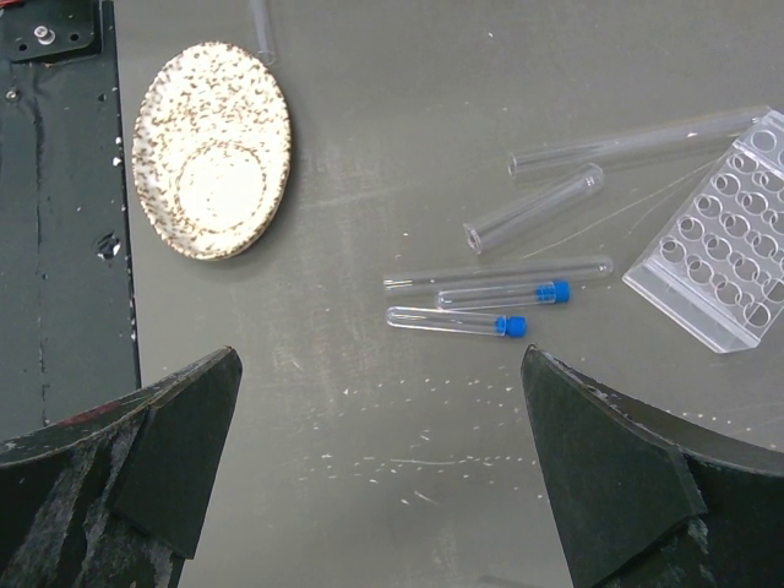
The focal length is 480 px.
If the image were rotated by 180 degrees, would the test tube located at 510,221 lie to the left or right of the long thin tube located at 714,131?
right
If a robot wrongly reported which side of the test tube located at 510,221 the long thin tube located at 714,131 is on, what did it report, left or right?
left
